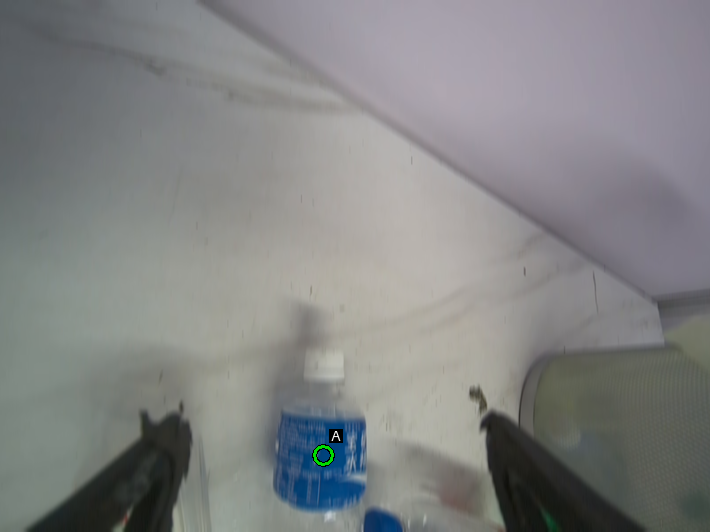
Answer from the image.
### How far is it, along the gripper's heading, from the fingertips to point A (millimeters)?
53 millimetres.

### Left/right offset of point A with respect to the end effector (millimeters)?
Left by 11 millimetres.

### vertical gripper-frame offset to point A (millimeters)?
Down by 97 millimetres.

